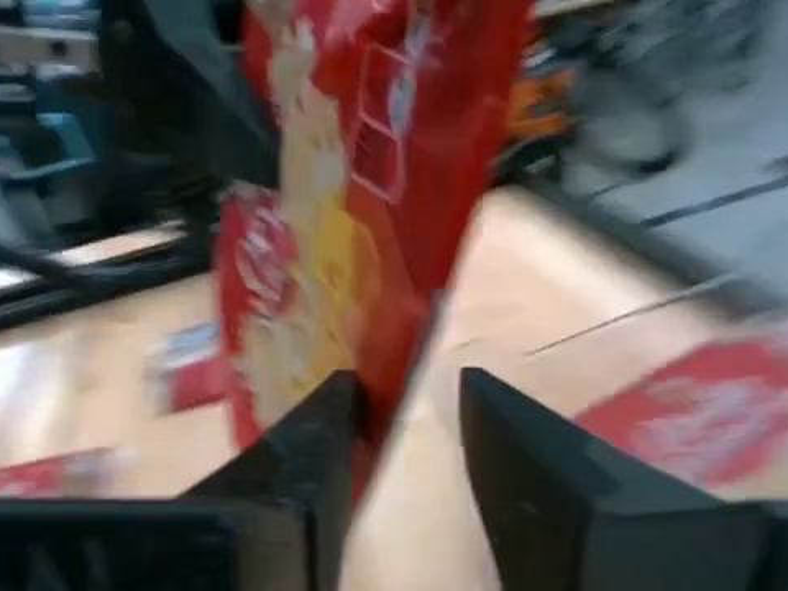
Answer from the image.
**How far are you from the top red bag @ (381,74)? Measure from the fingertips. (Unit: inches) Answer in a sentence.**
The distance separating the top red bag @ (381,74) from the fingertips is 2.4 inches.

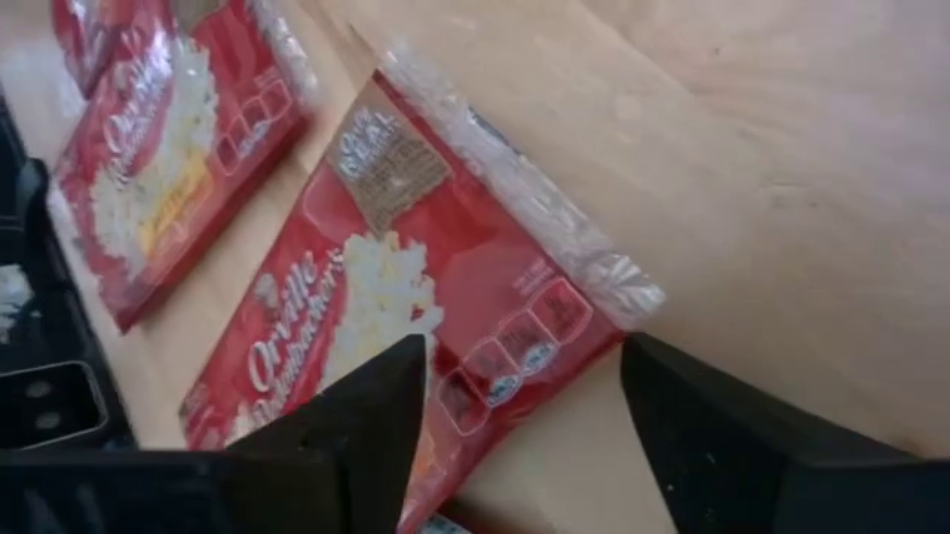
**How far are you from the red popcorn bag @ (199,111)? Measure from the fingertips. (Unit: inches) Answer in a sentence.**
The distance separating the red popcorn bag @ (199,111) from the fingertips is 6.0 inches.

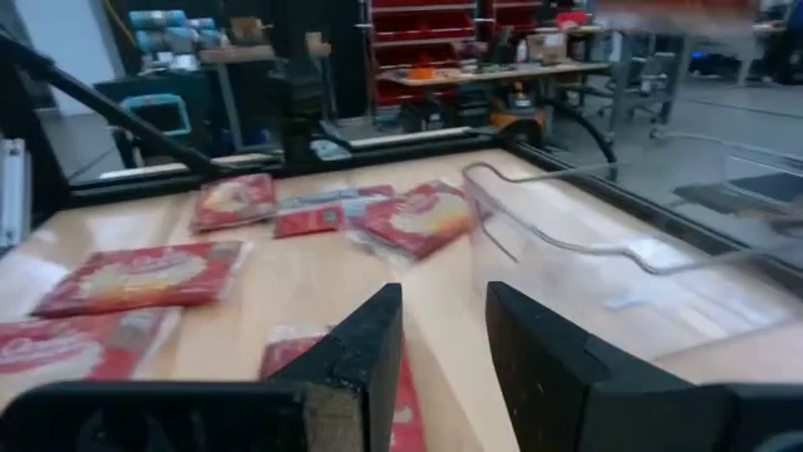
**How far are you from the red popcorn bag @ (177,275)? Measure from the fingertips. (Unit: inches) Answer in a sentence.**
The distance separating the red popcorn bag @ (177,275) from the fingertips is 14.0 inches.

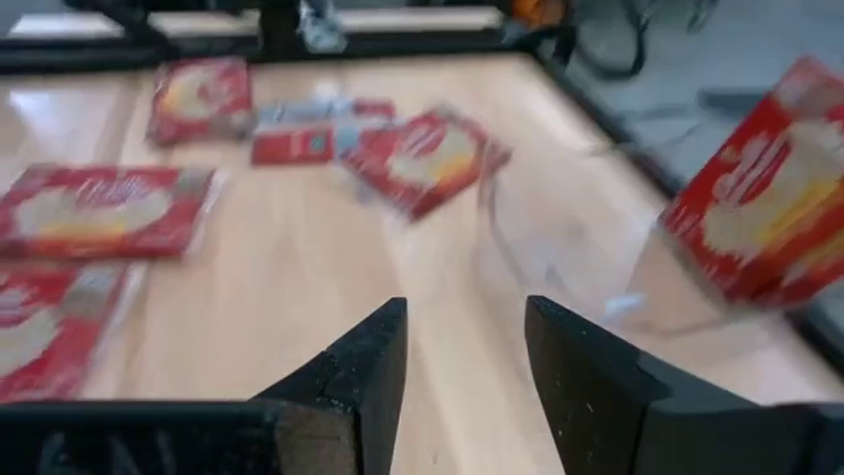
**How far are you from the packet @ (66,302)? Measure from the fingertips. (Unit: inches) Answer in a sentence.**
The distance separating the packet @ (66,302) from the fingertips is 12.2 inches.

